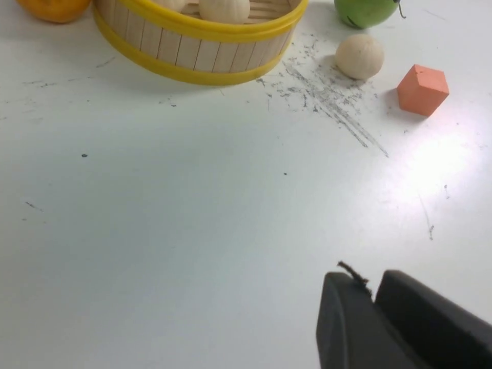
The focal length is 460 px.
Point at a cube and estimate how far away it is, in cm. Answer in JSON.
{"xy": [422, 88], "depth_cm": 47.7}
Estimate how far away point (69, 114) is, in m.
0.407
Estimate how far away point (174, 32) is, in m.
0.417
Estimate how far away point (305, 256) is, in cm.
37.1
